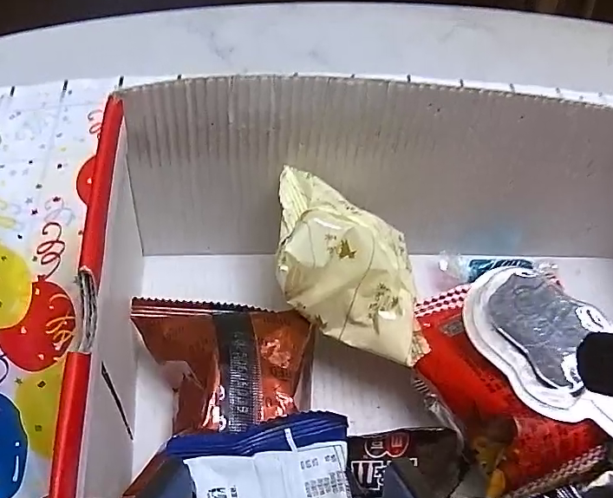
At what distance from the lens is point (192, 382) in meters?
0.245

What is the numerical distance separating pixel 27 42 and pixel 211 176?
0.254 metres

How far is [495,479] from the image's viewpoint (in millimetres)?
223

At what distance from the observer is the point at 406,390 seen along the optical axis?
291 millimetres

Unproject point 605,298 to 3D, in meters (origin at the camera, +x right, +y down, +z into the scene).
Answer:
(0.167, 0.025, 0.334)

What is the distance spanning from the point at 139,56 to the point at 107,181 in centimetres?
23.9

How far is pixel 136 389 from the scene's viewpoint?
0.913 feet

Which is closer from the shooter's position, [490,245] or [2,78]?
[490,245]

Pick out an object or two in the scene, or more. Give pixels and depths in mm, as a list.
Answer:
- brown foil packet (235, 365): 239 mm
- white cardboard box (382, 157): 287 mm
- cream packet (348, 270): 258 mm
- red packet (521, 427): 225 mm
- white table (296, 36): 454 mm

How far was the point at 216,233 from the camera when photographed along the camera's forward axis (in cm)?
31.7

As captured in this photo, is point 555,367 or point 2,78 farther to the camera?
point 2,78

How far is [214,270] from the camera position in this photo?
32.3cm

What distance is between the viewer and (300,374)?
0.828 feet

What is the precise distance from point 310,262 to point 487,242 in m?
0.129

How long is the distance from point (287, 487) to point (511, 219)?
0.610ft

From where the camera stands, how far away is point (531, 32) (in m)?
0.493

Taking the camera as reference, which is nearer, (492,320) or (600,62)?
(492,320)

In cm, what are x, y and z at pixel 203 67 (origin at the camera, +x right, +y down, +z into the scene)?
(-6.9, -12.4, 42.4)
